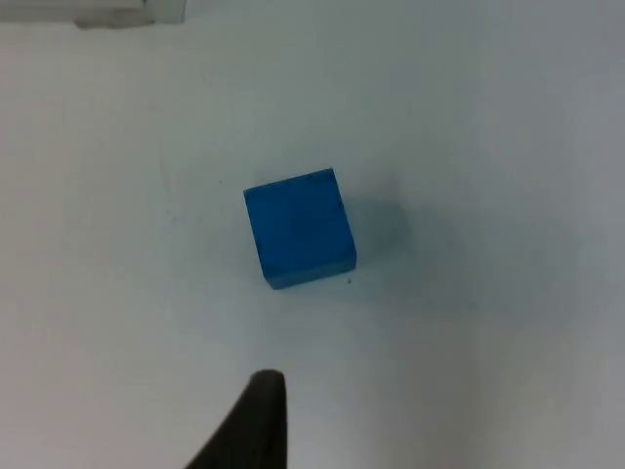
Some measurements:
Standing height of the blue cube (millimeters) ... 49
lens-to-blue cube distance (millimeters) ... 302
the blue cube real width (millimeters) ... 48
